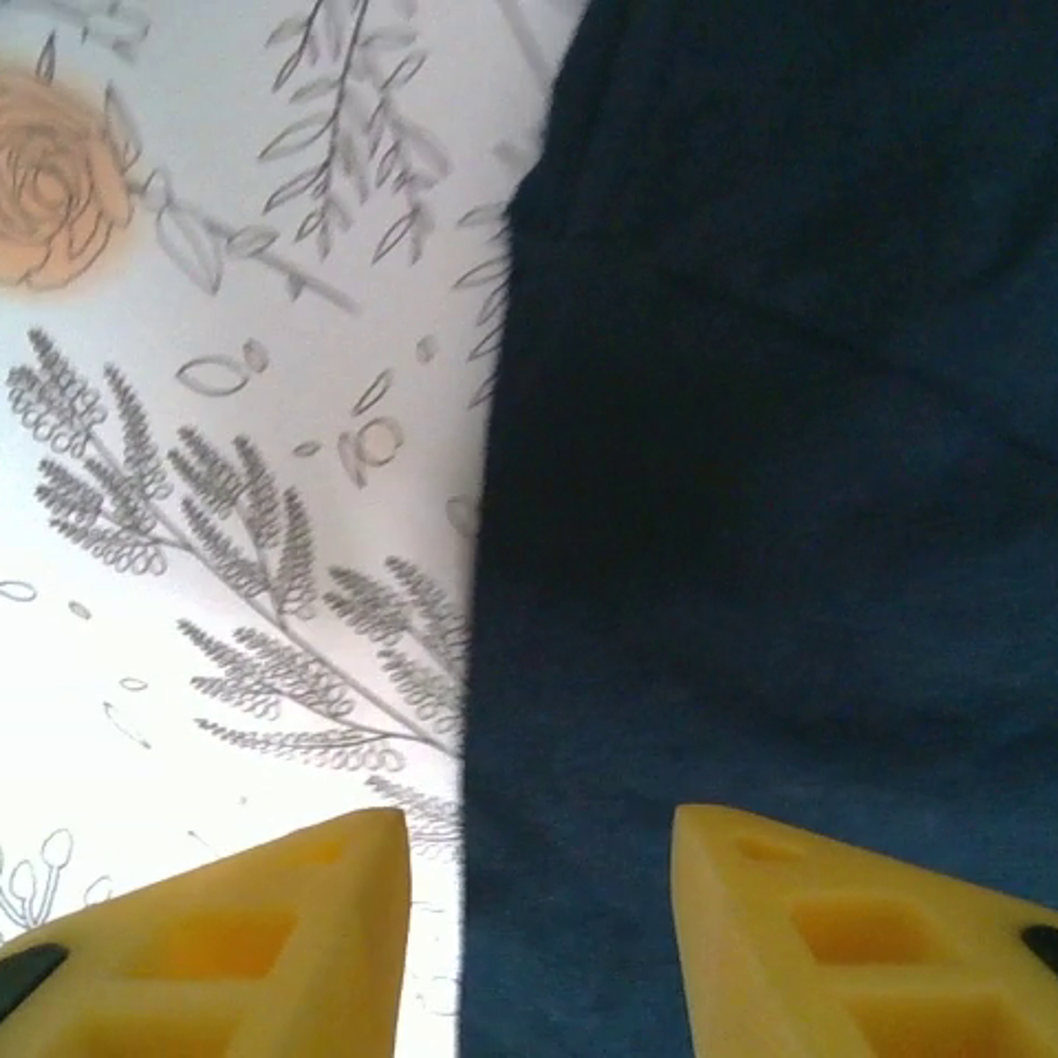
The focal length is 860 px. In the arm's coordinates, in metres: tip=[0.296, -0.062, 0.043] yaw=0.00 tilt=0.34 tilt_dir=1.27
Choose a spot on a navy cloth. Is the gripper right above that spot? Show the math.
Navy cloth: at (854, 538)
Going straight down, the gripper lands at: (516, 739)
Error right in the picture ≈ 0.050 m
Error up in the picture ≈ 0.028 m
Picture right, in the arm's axes = (cos(yaw), sin(yaw)) = (cos(0.00), sin(0.00)) = (1.000, 0.000)
Picture up, in the arm's axes = (-sin(yaw), cos(yaw)) = (0.000, 1.000)
Move = error right * picture right + error up * picture up = 0.050 * (1.000, 0.000) + 0.028 * (0.000, 1.000) = (0.050, 0.028) m
Target = tip + move = (0.296, -0.062) + (0.050, 0.028) = (0.346, -0.034) m
Length of the move = sqrt(0.050^2 + 0.028^2) = 0.057 m
Lined up (within 0.02 m)? 0.057 >= 0.02, so no
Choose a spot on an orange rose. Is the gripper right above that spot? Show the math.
Orange rose: at (16, 177)
Going straight down, the gripper lands at: (516, 739)
Error right in the picture ≈ -0.063 m
Error up in the picture ≈ 0.078 m
Picture right, in the arm's axes = (cos(yaw), sin(yaw)) = (cos(0.00), sin(0.00)) = (1.000, 0.000)
Picture up, in the arm's axes = (-sin(yaw), cos(yaw)) = (0.000, 1.000)
Move = error right * picture right + error up * picture up = -0.063 * (1.000, 0.000) + 0.078 * (0.000, 1.000) = (-0.063, 0.078) m
Target = tip + move = (0.296, -0.062) + (-0.063, 0.078) = (0.233, 0.016) m
Length of the move = sqrt((-0.063)^2 + 0.078^2) = 0.100 m
Lined up (within 0.02 m)? 0.100 >= 0.02, so no
